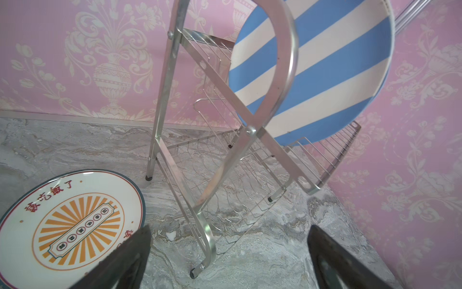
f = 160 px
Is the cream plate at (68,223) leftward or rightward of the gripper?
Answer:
left
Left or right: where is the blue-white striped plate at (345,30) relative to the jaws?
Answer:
right
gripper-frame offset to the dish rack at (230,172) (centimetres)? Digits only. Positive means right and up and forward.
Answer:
+0.1, -2.7, +9.3
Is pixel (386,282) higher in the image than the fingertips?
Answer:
no
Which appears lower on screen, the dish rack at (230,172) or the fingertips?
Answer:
the fingertips
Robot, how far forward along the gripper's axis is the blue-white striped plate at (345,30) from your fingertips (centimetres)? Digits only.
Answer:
15.0
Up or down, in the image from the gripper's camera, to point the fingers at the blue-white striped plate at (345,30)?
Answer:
up
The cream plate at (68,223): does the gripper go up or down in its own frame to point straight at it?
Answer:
down
